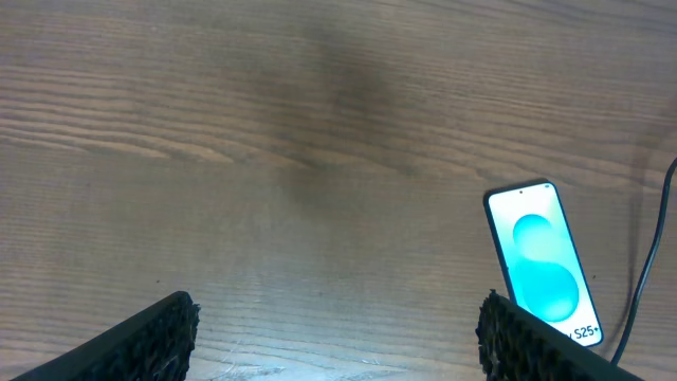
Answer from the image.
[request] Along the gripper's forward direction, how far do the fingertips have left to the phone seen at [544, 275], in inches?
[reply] 7.2 inches.
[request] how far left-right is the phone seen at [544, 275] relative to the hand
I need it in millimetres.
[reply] 192 millimetres to the right.
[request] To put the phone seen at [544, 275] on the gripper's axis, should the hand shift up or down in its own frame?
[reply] Down.
